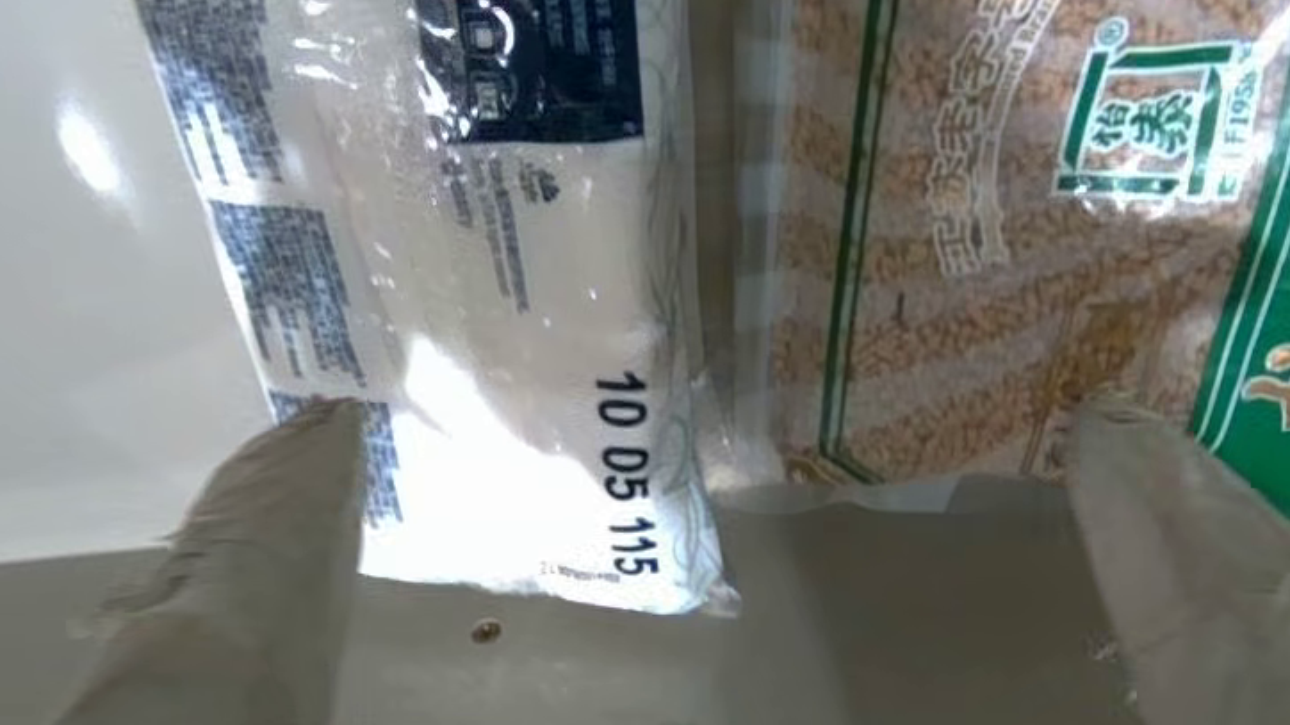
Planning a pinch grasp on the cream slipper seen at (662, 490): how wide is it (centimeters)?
No cream slipper in this image
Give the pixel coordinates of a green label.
(1178, 148)
